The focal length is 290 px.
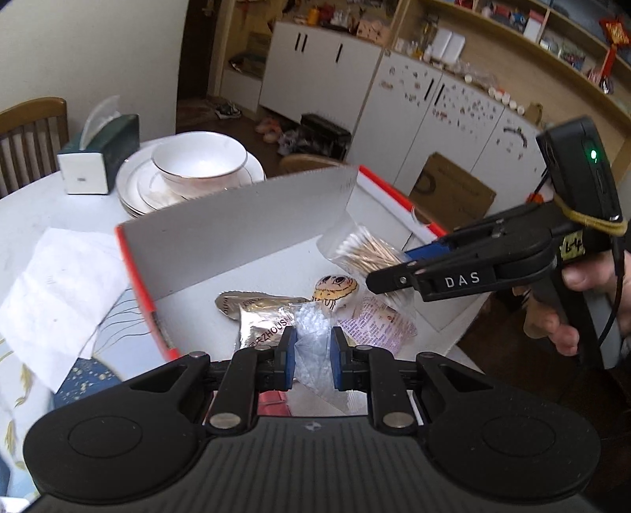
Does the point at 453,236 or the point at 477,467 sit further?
the point at 453,236

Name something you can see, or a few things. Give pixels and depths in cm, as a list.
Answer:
- silver foil packet (264, 327): 24.4 cm
- cotton swab bag (364, 251): 24.1 cm
- red-and-white box (221, 237): 27.8 cm
- printed pink sachet (378, 326): 26.4 cm

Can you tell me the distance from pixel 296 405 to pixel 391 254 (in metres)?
0.15

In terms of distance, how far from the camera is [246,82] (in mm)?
2296

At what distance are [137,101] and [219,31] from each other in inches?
79.38

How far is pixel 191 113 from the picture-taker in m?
2.31

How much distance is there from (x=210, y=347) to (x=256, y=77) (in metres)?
2.62

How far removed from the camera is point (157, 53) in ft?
2.65

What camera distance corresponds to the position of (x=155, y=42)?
76.2cm

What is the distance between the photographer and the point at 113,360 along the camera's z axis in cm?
21.7

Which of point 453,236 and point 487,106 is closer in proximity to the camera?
point 453,236

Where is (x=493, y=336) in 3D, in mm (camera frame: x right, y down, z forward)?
(1017, 410, 1400)

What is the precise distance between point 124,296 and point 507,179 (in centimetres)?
177.2

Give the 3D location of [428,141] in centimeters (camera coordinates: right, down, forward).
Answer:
(69.8, -73.4, 158.0)

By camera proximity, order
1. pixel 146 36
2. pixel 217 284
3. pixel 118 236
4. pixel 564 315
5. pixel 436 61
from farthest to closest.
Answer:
1. pixel 436 61
2. pixel 146 36
3. pixel 217 284
4. pixel 118 236
5. pixel 564 315

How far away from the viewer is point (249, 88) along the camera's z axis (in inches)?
90.56

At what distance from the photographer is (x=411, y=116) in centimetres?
157.1

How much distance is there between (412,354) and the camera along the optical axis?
0.30 m
